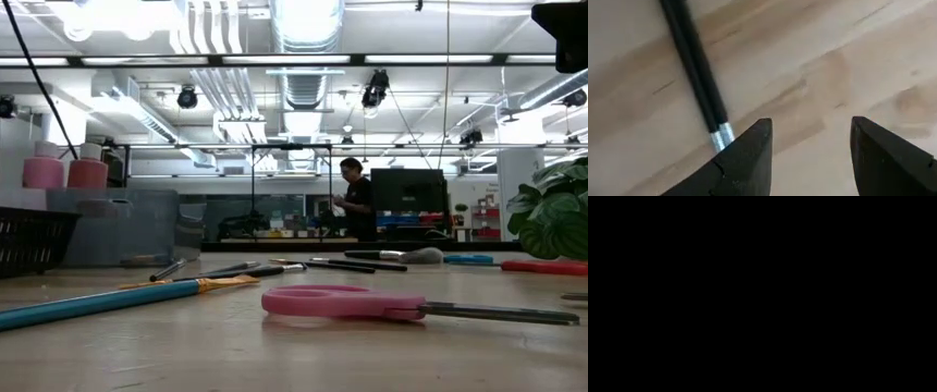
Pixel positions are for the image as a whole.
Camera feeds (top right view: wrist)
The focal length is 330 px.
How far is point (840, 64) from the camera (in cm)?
18.4
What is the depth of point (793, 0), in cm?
16.7
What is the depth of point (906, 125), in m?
0.21
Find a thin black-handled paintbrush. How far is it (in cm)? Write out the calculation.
Location: (680, 30)
Edge pixels: (672, 35), (695, 27)
Span in pixels = sqrt((695 - 672)^2 + (35 - 27)^2) = 24 px
Actual span: about 1.2 cm
Depth = focal length * actual span / span in pixels = 330 * 1.2 / 24 = 16.5 cm
